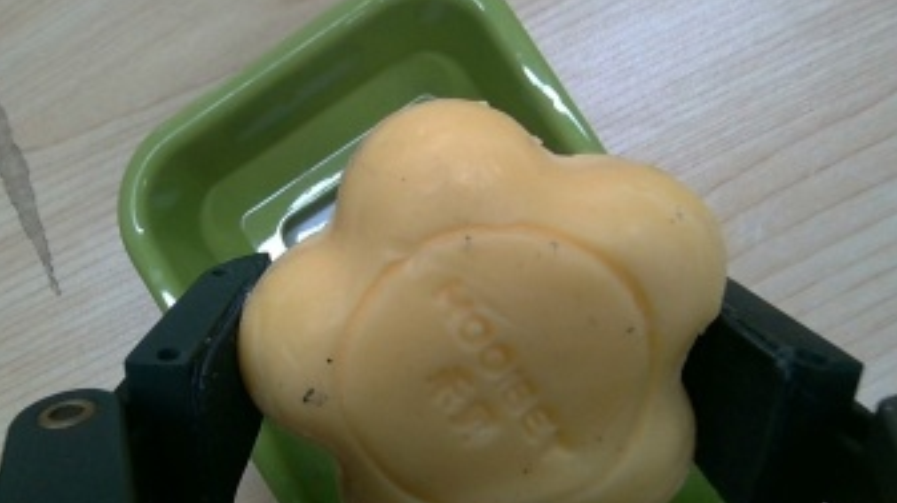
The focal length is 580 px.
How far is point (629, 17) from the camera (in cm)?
14.7
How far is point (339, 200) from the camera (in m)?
0.069
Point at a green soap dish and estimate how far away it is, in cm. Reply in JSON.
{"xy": [232, 174], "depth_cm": 13.8}
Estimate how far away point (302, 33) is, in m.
0.118
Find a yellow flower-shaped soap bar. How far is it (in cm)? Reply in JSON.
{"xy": [467, 334], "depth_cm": 6.1}
